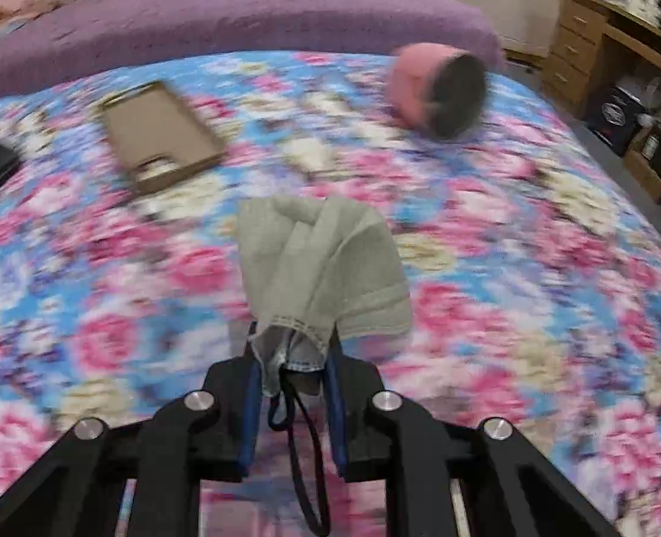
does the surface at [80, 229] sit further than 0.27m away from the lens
Nope
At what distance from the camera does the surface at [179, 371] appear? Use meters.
0.14
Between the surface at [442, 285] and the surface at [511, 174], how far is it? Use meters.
0.13
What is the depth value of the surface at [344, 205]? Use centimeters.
14
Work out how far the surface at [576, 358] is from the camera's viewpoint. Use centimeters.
16
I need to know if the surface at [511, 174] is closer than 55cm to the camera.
Yep
